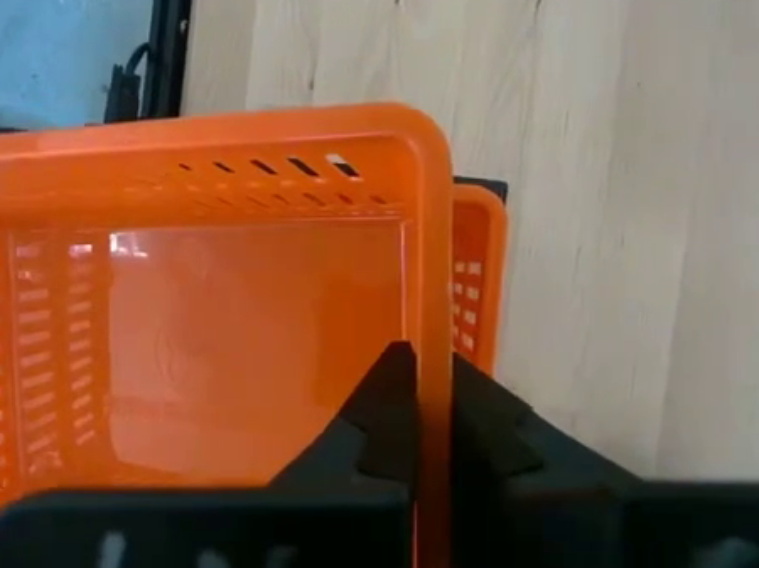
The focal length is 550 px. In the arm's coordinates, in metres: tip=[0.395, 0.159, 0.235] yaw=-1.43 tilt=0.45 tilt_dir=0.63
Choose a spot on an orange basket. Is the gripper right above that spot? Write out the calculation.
Orange basket: at (135, 327)
Where the gripper would land: (455, 322)
Error right in the picture ≈ -0.117 m
Error up in the picture ≈ 0.002 m
Picture right, in the arm's axes = (cos(yaw), sin(yaw)) = (cos(-1.43), sin(-1.43)) = (0.140, -0.990)
Picture up, in the arm's axes = (-sin(yaw), cos(yaw)) = (0.990, 0.140)
Move = error right · picture right + error up · picture up = -0.117 · (0.140, -0.990) + 0.002 · (0.990, 0.140) = (-0.014, 0.116) m
Target = tip + move = (0.395, 0.159) + (-0.014, 0.116) = (0.381, 0.275) m
Length of the move = √((-0.014)² + 0.116²) = 0.117 m
Lined up (within 0.02 m)? 0.117 ≥ 0.02, so no
